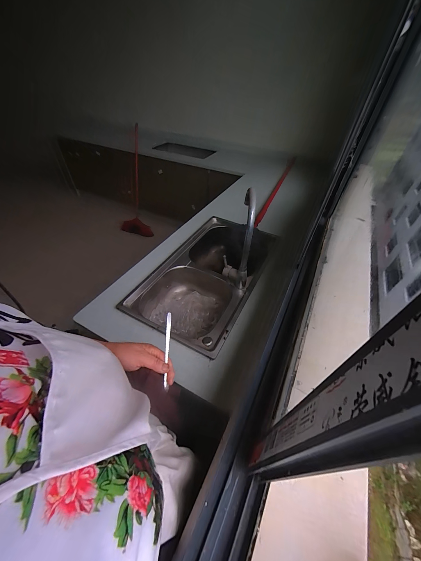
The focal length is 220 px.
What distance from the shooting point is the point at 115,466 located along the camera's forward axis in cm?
18.1

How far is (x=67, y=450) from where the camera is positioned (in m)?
0.159

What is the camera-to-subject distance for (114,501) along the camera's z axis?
0.525ft

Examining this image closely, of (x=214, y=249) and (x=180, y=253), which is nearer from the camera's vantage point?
(x=180, y=253)

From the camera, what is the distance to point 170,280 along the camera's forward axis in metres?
1.002

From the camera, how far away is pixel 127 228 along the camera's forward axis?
8.441 feet

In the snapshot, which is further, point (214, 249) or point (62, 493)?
point (214, 249)

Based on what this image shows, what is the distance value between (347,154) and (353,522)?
0.615m

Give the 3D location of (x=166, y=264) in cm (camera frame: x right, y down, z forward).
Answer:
(-19.3, -6.8, 95.1)

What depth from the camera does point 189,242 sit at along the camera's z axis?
3.579 feet

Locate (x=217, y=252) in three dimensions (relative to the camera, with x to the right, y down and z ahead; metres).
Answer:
(0.044, -0.166, 1.304)

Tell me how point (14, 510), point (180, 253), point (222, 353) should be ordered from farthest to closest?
point (180, 253) > point (222, 353) > point (14, 510)

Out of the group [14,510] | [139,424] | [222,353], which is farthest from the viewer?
[222,353]

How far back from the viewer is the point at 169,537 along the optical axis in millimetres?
289

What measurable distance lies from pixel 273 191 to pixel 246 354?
131.0 centimetres

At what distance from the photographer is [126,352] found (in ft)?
1.243

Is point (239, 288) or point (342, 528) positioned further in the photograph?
point (239, 288)

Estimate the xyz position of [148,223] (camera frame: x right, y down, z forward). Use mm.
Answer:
(-709, -649, 2496)

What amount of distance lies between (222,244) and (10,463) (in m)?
1.183

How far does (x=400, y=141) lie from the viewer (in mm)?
985

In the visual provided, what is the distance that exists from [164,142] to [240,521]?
2715mm

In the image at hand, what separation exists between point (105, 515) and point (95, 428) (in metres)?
0.059

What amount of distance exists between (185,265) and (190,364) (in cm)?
45.6
